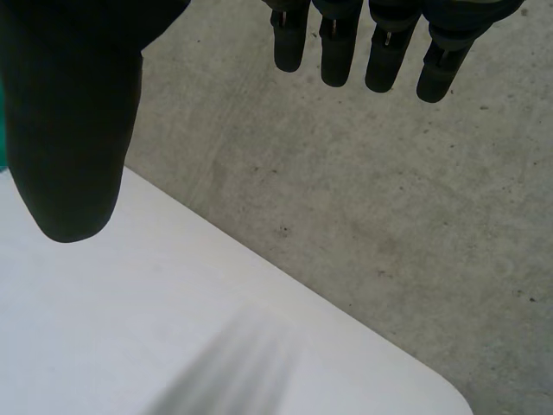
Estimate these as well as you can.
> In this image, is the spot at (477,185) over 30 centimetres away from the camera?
yes
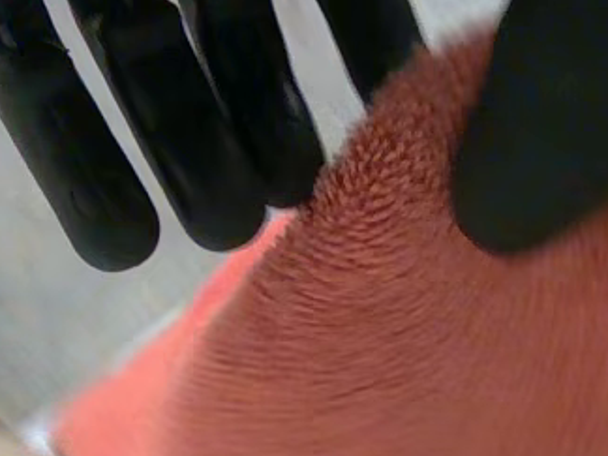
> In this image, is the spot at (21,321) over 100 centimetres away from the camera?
no
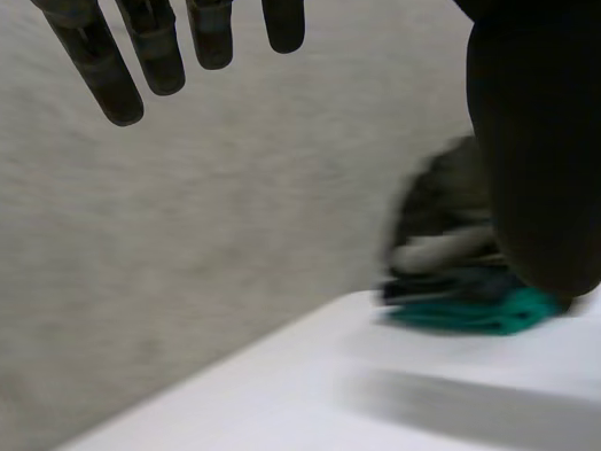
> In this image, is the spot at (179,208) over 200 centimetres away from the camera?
no
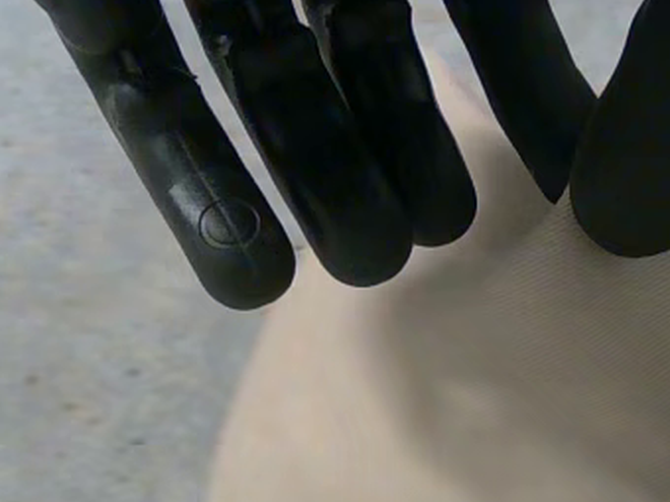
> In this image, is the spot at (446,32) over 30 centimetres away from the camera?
yes
